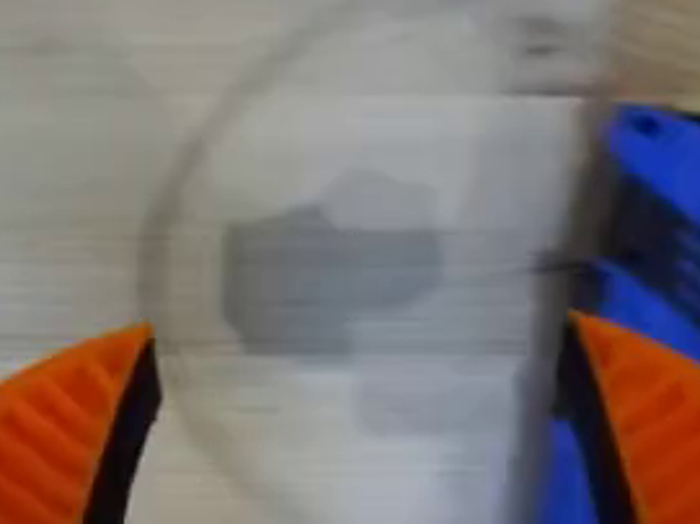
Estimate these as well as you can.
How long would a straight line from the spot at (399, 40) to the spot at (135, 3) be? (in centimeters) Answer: Roughly 9.1 cm.
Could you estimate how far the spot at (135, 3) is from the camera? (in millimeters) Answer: Roughly 329 mm from the viewpoint.
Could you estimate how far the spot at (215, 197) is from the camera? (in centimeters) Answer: Approximately 33.7 cm.
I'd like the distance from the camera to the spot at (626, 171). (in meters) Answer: About 0.307 m.
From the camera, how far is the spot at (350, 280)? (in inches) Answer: Roughly 13.4 in from the viewpoint.
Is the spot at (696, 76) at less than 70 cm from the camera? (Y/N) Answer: Y
